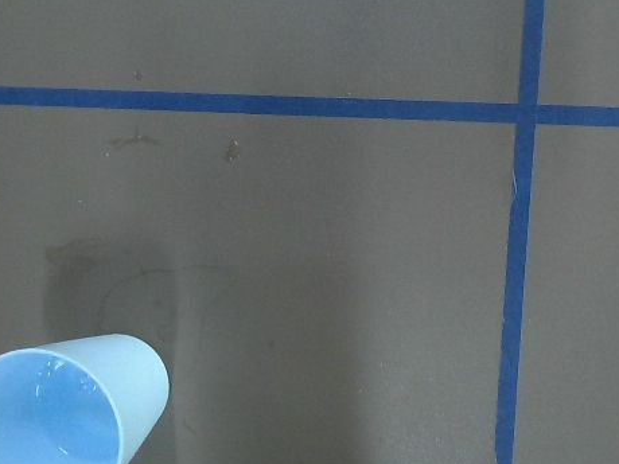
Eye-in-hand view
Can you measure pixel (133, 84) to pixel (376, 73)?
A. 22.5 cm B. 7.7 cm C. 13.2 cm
C
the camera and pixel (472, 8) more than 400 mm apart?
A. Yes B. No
B
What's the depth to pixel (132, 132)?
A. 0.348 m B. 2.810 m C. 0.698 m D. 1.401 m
A
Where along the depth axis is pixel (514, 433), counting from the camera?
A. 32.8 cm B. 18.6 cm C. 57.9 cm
A
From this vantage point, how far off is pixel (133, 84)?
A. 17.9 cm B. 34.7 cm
B
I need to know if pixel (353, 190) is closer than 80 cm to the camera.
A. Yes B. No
A
